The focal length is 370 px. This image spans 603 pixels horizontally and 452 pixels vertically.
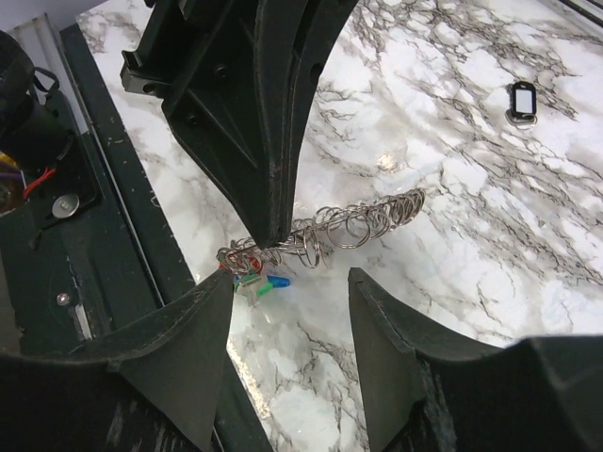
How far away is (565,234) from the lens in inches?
11.65

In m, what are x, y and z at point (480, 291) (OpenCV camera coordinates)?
(0.138, 0.050, 0.287)

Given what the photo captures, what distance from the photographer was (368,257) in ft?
1.030

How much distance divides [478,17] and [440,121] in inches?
6.30

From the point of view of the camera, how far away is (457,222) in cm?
31.5

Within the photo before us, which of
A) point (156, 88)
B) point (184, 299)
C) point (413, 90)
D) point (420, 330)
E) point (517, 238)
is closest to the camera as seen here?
point (420, 330)

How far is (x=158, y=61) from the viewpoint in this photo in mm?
165

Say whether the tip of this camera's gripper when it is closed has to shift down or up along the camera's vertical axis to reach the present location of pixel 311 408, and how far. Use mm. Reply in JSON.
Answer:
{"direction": "down", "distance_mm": 113}

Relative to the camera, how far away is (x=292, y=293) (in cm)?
31.0

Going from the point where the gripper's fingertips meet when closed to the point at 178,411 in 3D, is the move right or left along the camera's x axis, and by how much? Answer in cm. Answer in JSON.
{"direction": "left", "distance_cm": 2.2}

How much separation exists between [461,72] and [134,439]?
1.395 feet

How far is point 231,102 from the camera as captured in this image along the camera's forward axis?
167 millimetres

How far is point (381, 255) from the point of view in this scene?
0.312m

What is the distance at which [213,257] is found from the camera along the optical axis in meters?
0.337

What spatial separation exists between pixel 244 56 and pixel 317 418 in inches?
9.49

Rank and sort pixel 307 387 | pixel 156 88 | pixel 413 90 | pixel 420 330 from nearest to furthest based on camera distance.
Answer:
pixel 420 330 < pixel 156 88 < pixel 307 387 < pixel 413 90

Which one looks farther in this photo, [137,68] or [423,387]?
[137,68]

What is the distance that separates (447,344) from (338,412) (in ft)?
0.733

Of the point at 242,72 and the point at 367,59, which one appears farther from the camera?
the point at 367,59

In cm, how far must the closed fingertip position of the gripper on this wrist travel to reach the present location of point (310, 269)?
16.9

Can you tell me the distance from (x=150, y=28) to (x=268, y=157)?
7.5cm

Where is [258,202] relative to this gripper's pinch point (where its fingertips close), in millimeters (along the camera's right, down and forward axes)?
(-15, -31, 20)

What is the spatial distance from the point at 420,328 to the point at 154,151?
389 millimetres

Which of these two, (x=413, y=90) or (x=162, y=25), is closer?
(x=162, y=25)

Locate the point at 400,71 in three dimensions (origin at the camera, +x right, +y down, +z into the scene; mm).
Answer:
(105, -170, 399)

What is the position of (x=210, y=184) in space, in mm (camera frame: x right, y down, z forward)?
(-94, -44, 373)

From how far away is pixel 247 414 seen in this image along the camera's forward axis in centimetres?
27.6
